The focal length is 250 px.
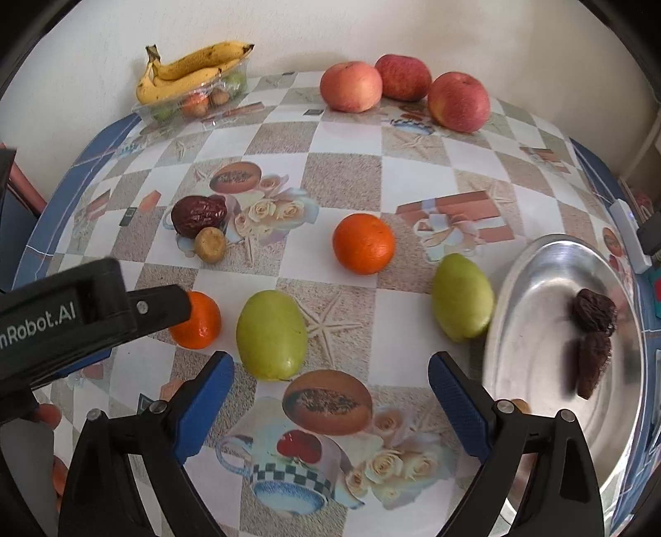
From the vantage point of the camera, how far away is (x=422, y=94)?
24.4 cm

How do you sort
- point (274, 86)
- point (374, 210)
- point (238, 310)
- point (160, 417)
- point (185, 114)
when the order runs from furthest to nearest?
point (274, 86), point (185, 114), point (374, 210), point (238, 310), point (160, 417)

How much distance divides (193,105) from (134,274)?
0.839 feet

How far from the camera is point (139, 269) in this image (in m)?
0.18

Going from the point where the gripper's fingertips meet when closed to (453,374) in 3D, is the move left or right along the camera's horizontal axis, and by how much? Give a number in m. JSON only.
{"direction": "right", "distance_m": 0.048}

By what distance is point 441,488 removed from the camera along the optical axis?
0.11 meters

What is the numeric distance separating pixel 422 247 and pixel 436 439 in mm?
129

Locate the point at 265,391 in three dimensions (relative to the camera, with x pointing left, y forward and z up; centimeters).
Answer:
(3.8, 14.0, -6.5)

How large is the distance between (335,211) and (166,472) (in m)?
0.18

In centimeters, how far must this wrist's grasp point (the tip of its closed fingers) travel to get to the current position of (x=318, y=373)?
2.3

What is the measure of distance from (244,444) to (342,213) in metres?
0.17

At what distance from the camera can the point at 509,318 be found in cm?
14.1

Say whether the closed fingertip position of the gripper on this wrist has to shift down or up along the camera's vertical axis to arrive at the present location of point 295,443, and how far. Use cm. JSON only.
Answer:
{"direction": "down", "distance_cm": 5.6}

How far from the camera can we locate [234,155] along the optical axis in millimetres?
219

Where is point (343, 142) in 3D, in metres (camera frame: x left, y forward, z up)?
(-0.014, 0.213, 0.134)

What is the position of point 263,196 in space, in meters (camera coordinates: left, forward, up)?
(0.054, 0.196, 0.072)

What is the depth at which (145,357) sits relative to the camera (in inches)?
5.83

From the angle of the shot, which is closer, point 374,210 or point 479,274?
point 479,274

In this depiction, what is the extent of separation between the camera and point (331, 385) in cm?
14.0

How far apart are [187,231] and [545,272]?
0.915 feet

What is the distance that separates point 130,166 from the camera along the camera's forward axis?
0.24 m

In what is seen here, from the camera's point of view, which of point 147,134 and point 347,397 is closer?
point 347,397

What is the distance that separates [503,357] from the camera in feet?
0.45

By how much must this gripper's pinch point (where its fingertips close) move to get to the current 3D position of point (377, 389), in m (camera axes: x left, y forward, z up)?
(-0.027, 0.008, -0.025)

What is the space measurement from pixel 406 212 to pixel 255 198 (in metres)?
0.12

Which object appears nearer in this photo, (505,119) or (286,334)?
(286,334)

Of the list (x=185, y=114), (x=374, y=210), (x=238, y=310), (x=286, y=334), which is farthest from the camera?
(x=185, y=114)
